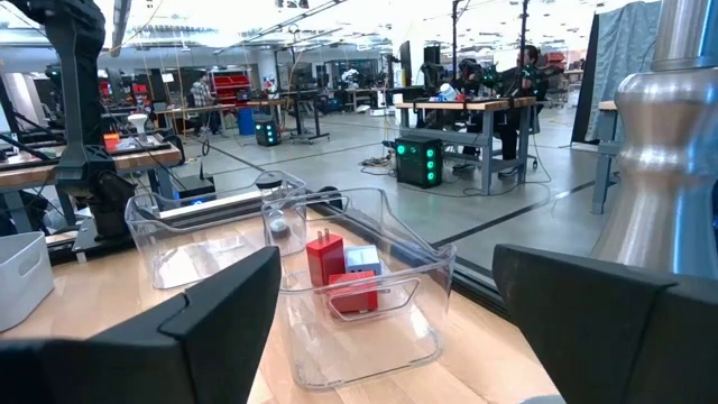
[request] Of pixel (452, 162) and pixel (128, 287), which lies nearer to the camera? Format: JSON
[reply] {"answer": "pixel (128, 287)"}
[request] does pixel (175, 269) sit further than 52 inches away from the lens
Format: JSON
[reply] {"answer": false}
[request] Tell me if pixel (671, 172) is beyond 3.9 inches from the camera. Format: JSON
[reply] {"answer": true}
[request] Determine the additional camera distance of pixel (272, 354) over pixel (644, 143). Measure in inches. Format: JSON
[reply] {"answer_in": 9.0}
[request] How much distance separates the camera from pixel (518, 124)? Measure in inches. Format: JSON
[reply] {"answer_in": 137.7}
